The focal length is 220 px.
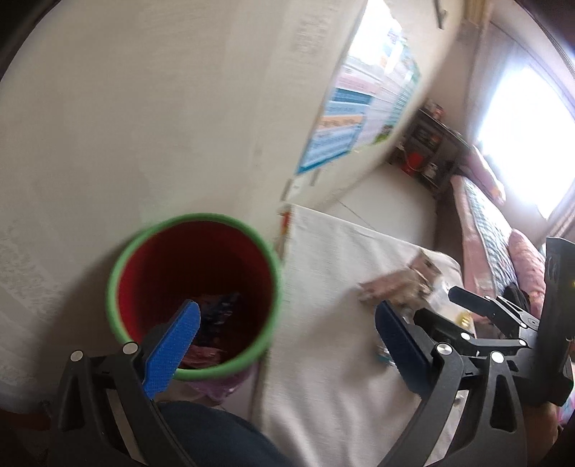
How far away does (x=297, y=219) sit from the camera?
42.7 centimetres

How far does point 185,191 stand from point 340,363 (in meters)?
0.357

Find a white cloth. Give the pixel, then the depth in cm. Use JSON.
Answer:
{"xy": [323, 287], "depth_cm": 34.9}

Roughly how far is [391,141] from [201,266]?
180.1cm

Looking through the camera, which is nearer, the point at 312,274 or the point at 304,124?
the point at 312,274

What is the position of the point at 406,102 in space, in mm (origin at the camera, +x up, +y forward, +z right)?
(929, 1091, 784)

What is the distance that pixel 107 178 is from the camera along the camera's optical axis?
19.1 centimetres

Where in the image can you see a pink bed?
[496,230]

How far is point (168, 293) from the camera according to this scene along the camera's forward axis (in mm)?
386

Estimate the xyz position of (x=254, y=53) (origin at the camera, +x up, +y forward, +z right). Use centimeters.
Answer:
(26.6, 22.4, -4.7)

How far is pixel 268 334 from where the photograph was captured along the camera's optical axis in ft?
0.799

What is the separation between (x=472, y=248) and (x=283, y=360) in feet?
3.179

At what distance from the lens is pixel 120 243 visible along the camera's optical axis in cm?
26.7

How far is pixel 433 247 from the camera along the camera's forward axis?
1.277 meters

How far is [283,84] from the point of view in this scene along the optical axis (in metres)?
0.317

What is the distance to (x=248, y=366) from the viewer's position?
226 mm

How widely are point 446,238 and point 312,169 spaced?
1082 mm

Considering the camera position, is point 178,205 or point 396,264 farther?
point 396,264

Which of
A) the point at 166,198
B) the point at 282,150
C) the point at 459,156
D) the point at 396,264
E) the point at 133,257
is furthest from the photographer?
the point at 459,156
